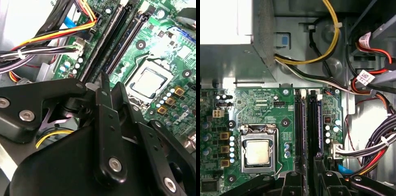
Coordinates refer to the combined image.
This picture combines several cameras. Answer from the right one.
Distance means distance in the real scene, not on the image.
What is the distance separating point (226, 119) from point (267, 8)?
0.498 ft

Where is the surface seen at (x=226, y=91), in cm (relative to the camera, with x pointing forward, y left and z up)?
(22.5, 10.0, 0.9)

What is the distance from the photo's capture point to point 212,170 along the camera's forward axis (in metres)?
0.22

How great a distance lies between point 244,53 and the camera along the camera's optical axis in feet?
0.34

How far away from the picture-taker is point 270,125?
0.22m

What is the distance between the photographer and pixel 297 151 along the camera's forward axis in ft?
0.72

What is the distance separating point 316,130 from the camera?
217 mm

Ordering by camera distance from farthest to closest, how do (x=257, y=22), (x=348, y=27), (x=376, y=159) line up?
(x=348, y=27) > (x=376, y=159) > (x=257, y=22)

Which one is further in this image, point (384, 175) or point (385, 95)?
point (384, 175)

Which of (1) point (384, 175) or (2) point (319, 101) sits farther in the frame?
(1) point (384, 175)

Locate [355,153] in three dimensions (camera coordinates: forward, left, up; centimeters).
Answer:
(18.5, -6.6, -6.4)

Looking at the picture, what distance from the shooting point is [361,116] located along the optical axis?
0.25m

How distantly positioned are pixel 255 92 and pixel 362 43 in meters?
0.15

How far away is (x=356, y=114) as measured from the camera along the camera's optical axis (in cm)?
24.8

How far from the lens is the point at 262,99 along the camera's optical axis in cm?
22.7

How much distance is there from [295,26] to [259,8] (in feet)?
0.47

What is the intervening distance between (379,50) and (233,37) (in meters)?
0.14
